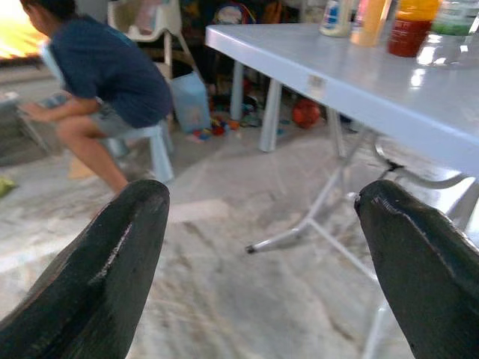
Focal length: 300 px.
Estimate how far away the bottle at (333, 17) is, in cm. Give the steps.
True size ≈ 6.5 cm
Edges: (324, 16), (350, 19)
Size in the image = √((350 − 324)² + (19 − 16)²) = 26 px
Depth = focal length × true size ÷ size in the image = 300 × 6.5 ÷ 26 = 75.0 cm
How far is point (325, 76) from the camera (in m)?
0.497
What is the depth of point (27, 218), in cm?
121.2
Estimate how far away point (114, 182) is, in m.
1.220
